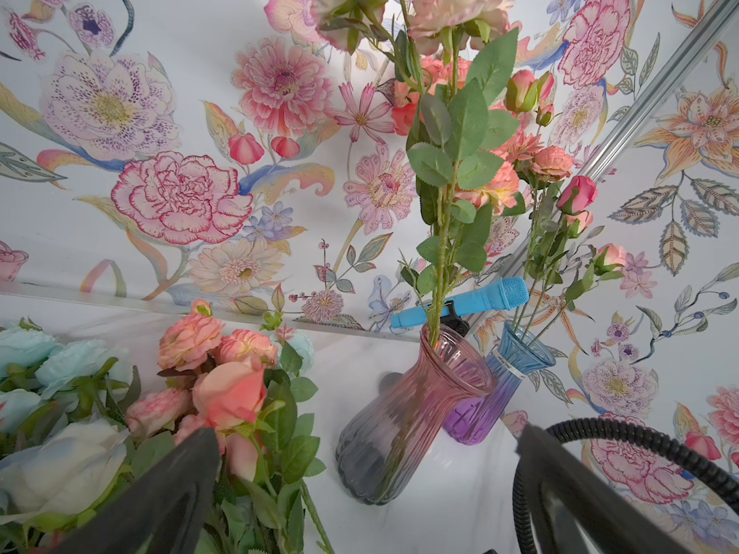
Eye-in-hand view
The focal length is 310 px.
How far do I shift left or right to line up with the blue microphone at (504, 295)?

20.5 cm to the right, more or less.

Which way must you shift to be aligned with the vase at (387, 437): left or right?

My answer: right.

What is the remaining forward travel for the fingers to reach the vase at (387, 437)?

The vase at (387, 437) is 18.2 cm ahead.

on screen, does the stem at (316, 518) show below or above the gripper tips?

In the picture, the stem at (316, 518) is below the gripper tips.

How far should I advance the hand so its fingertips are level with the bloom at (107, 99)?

The bloom at (107, 99): 31.0 cm.

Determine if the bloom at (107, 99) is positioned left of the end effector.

yes

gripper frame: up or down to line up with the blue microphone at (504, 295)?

Go down.

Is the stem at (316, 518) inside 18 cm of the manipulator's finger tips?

no

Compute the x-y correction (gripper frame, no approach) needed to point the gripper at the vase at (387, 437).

Move 2.1 cm to the right and 24.2 cm down.

